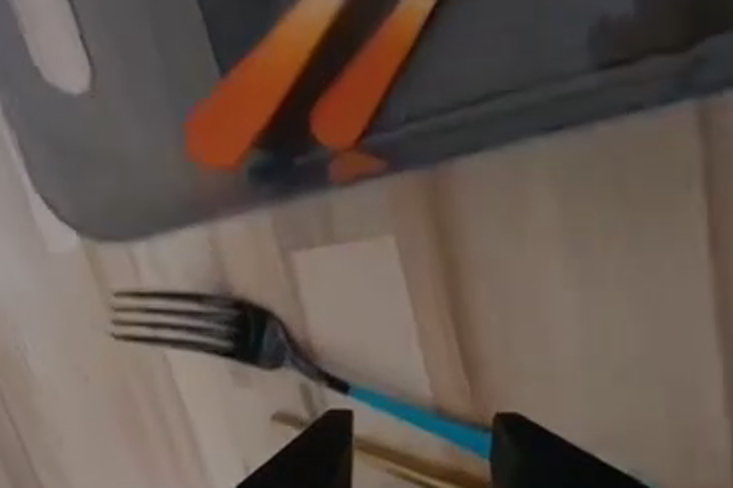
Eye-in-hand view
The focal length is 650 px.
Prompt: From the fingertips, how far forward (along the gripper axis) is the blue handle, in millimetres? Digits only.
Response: 110

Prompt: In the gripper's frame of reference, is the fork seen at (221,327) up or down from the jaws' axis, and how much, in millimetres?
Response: down: 29

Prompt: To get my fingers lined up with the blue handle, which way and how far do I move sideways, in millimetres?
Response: right: 24

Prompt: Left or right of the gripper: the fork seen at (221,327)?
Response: left

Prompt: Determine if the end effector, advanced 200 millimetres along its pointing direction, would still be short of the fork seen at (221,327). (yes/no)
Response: no

